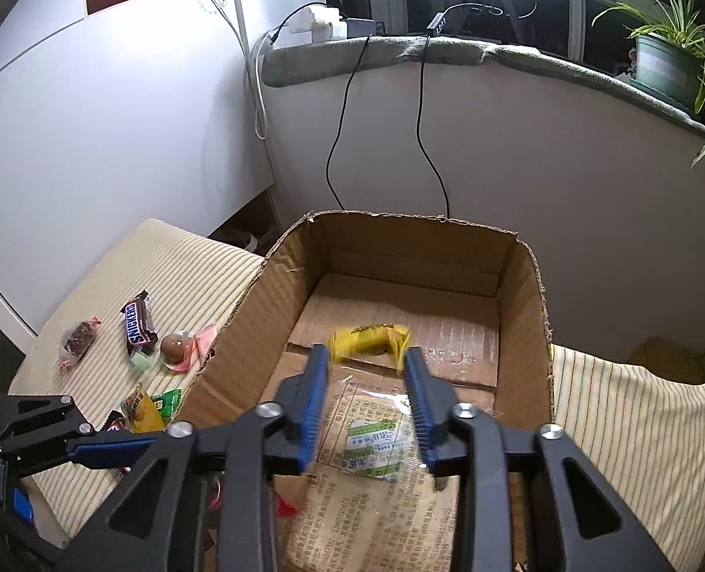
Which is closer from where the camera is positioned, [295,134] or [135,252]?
[135,252]

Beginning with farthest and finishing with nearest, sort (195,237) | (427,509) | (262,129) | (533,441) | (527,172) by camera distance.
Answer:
(262,129) → (527,172) → (195,237) → (427,509) → (533,441)

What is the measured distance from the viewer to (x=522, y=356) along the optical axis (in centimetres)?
14.9

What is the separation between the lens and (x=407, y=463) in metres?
0.120

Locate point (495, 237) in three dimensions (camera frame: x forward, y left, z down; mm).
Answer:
(186, -99, -33)

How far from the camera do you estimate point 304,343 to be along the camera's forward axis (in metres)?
0.213

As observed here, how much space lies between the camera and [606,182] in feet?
0.963

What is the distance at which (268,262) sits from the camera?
193mm

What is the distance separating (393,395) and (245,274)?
0.641 ft

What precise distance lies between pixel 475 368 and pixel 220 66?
634mm

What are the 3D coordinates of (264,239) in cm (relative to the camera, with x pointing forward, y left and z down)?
(76.0, 23.6, -12.2)

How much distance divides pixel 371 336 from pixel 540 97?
15.77 inches

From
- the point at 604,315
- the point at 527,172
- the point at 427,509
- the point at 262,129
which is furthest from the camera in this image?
the point at 262,129

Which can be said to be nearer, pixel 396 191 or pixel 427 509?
pixel 427 509

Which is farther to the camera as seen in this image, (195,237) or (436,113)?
(436,113)

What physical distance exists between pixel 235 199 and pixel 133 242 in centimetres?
28.5

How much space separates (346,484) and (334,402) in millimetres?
46

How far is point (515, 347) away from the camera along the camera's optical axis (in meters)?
0.163

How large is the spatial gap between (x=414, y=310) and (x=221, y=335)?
0.458ft

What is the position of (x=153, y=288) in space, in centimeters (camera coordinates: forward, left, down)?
(28.4, 22.9, 0.4)

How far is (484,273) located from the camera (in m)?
0.210

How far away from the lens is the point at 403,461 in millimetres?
121

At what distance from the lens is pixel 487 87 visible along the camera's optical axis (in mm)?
309
